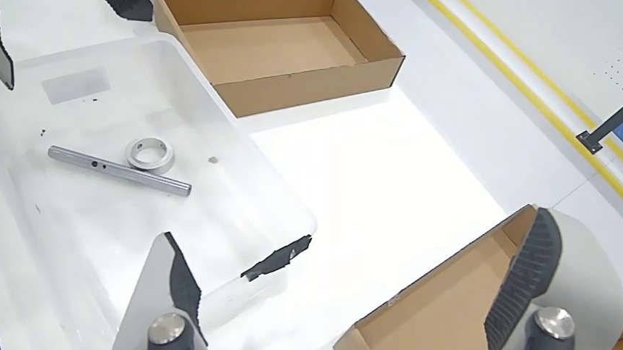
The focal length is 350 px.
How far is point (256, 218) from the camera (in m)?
0.40
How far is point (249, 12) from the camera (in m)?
0.59
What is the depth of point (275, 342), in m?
0.34
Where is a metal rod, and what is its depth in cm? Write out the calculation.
Pixel: (90, 163)
Endpoints: (48, 150), (190, 192)
Span in the image = √((190 − 48)² + (192 − 150)²) = 148 px
Physical span ≈ 15.1 cm
Distance from the camera = focal length × physical span ÷ span in the image = 350 × 15.1 ÷ 148 = 35.7 cm
